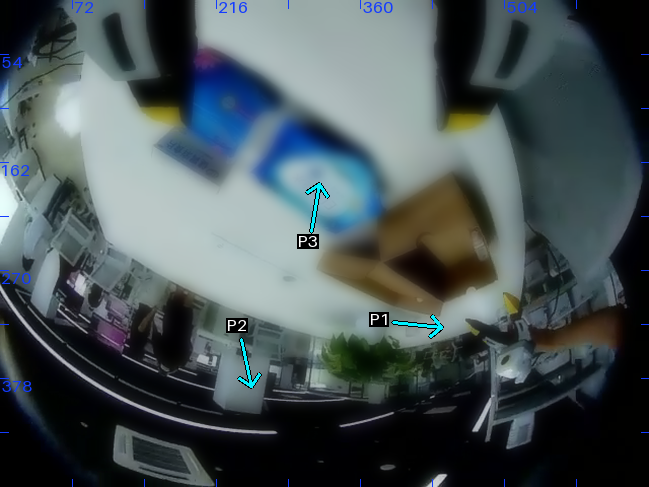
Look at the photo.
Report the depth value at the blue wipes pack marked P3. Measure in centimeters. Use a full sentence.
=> Along the camera's viewing axis, the blue wipes pack marked P3 is 27.9 cm out.
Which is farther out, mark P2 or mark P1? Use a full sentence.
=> Of mark P2 and mark P1, the one farther from the camera is mark P2.
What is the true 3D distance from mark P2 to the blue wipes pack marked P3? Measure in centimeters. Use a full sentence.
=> The distance of mark P2 from the blue wipes pack marked P3 is about 589.3 cm.
